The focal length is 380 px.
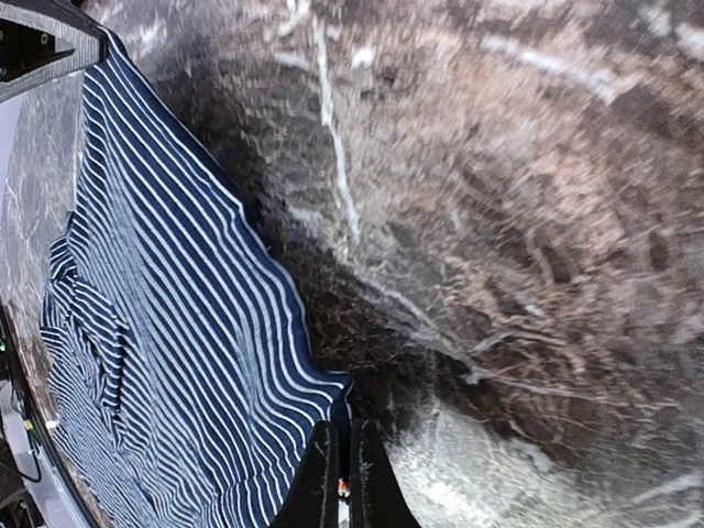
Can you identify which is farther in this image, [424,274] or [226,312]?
[226,312]

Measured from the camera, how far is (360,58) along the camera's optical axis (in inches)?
4.53

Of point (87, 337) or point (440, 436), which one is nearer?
point (440, 436)

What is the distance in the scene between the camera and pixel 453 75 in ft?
0.328

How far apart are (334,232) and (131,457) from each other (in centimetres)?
19.1

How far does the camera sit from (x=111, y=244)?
172 mm

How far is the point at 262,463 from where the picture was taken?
0.121 meters

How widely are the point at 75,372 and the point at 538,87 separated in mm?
311

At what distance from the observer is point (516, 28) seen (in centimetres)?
8.9

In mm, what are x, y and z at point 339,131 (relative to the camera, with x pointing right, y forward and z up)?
(-1, 120, 44)

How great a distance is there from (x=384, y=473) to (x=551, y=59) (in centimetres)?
11.6

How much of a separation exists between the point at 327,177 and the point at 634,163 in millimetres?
94

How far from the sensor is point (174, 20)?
171 mm

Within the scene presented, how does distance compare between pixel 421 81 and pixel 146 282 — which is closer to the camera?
pixel 421 81

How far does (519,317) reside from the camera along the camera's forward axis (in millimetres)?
94

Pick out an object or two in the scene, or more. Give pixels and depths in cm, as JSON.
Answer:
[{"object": "cloth", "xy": [176, 330], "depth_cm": 14.3}]

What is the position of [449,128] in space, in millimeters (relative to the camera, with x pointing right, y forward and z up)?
(31, 102, 39)

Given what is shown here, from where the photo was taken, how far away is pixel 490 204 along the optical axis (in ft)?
0.319
